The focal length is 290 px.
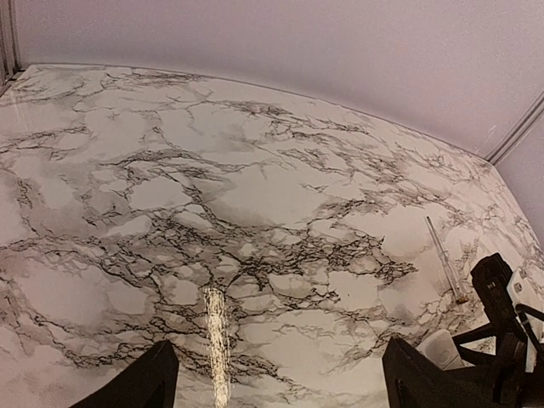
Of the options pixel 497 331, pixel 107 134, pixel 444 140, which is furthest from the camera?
pixel 444 140

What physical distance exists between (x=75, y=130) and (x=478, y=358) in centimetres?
50.1

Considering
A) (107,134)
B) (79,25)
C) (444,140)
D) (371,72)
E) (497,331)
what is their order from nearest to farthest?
1. (497,331)
2. (107,134)
3. (79,25)
4. (371,72)
5. (444,140)

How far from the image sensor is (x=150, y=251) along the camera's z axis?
21.7cm

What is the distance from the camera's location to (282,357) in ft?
0.66

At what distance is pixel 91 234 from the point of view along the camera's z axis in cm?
20.5

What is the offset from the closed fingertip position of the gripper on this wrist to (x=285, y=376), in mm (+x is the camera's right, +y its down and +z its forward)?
(5, 73, 98)

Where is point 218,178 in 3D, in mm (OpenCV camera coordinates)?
(-60, -32, 288)

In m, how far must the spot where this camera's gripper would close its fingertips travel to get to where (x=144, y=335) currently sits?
0.13

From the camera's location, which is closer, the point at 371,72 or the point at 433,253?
the point at 433,253

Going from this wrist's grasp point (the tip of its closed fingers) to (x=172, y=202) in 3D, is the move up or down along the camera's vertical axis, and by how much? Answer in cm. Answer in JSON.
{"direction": "up", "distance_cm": 6.0}

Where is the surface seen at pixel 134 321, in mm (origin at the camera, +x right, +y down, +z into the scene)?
(-103, 81, 180)

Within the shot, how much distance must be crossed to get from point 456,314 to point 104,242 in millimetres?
378

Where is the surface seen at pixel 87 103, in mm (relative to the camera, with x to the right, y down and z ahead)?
(-240, -135, 291)

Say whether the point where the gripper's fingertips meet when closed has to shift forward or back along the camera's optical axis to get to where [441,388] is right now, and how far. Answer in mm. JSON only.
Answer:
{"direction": "back", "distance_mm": 36}

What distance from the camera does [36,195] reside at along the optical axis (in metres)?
0.20

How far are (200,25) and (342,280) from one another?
1.331 ft

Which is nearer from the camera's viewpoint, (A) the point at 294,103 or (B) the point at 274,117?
(B) the point at 274,117

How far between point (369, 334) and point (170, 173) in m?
0.24

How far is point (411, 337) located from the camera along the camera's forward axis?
247mm

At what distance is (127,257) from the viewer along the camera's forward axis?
0.21 metres

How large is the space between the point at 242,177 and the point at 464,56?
52.8 centimetres

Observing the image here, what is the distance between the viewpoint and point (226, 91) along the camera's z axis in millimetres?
396

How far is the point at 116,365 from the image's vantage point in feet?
0.51

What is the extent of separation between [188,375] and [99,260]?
0.11 metres

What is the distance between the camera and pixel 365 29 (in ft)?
1.32

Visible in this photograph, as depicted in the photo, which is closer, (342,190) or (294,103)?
(342,190)
